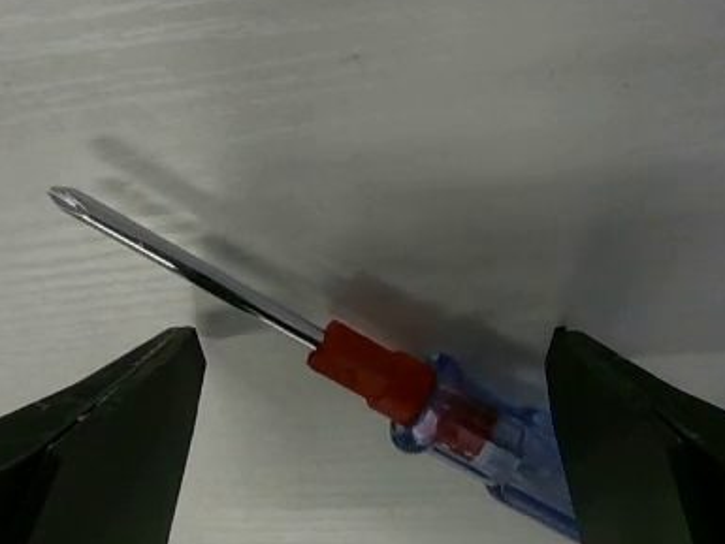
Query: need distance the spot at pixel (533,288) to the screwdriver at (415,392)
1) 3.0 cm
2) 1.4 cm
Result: 1) 3.0 cm
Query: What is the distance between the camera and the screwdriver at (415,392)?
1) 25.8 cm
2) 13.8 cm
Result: 2) 13.8 cm
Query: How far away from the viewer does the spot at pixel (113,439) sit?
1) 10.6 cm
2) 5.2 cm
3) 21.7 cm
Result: 1) 10.6 cm
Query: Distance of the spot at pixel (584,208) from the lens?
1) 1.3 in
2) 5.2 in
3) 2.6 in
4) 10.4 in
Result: 2) 5.2 in
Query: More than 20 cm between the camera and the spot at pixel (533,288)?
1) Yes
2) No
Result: 2) No
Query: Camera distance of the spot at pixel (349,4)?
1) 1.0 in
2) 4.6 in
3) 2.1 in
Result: 2) 4.6 in
